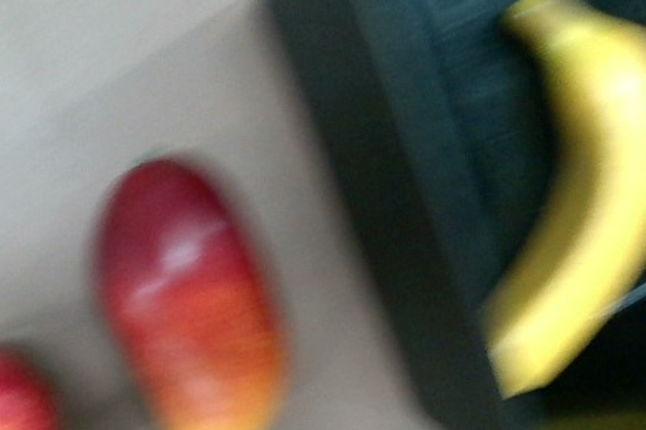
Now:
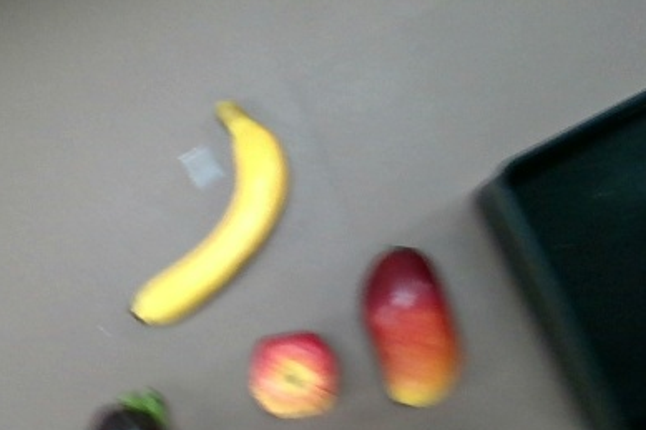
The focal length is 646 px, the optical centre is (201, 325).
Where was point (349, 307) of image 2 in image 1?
[74, 288]
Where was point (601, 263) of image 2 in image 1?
[472, 175]
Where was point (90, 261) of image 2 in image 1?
out of view
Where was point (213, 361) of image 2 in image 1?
out of view
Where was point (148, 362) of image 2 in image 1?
out of view
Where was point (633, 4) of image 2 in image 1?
out of view
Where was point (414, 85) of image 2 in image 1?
out of view
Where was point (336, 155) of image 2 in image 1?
out of view
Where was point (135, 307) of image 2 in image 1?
out of view
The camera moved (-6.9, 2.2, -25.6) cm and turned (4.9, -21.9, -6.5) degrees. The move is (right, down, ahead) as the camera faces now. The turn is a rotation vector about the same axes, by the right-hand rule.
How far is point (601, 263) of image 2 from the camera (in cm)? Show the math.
Match in image 1: (472, 175)
Lens distortion: small
Without the rotation = (472, 175) rotated by (-4.9, 21.9, 6.5) degrees = (849, 254)
Shift in x = 849 − 601 = 248 px
Pixels from centre = 849 − 201 = 648 px
Depth = (focal length × move right − pixels from centre × move ahead) ÷ shift = (646 × (-6.9) − 648 × (-25.6)) ÷ 248 = (-4457.4 − (-16588.8)) ÷ 248 = 12131.4 ÷ 248 = 48.9 cm
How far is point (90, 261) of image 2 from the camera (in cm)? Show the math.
Match in image 1: out of view, so can't triangulate
Depth by eye ≈ 55.3 cm
